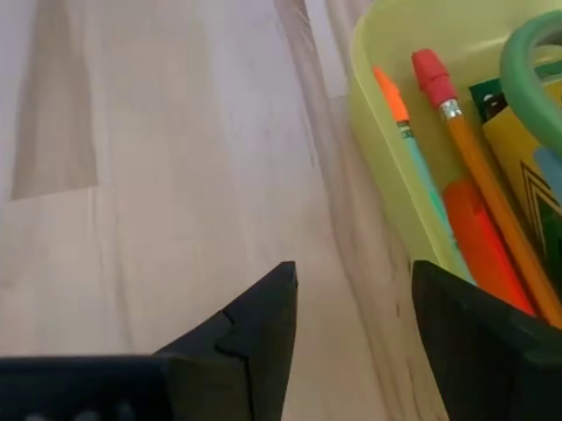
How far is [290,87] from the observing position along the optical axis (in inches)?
6.43

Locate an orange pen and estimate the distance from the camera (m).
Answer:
(487,244), 0.116 m

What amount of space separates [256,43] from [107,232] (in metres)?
0.10

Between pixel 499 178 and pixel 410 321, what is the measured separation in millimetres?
61

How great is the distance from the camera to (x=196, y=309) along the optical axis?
0.14 metres

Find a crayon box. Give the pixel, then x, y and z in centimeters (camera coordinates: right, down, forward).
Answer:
(511,143), at (7.5, -2.2, 11.7)

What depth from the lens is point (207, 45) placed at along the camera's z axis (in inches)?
6.73

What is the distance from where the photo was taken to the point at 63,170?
15.8 cm

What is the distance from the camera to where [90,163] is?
0.520 feet

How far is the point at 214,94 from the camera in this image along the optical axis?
0.539 ft

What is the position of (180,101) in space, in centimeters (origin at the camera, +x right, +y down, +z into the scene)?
(-4.1, -4.6, 16.4)

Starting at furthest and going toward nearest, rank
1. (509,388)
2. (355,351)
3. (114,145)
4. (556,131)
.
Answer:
1. (114,145)
2. (355,351)
3. (556,131)
4. (509,388)

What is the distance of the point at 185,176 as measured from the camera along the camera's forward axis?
0.15 m

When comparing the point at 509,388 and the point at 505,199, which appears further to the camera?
the point at 505,199

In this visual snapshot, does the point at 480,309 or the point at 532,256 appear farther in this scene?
the point at 532,256

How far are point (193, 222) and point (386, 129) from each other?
80mm

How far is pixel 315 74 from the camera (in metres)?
0.16

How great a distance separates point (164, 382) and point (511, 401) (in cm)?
5.4

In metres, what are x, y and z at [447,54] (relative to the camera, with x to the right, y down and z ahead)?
(0.069, -0.064, 0.150)

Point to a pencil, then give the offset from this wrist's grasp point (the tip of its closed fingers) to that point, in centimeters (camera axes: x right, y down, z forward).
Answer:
[471,147], offset (4.4, -4.1, 1.9)
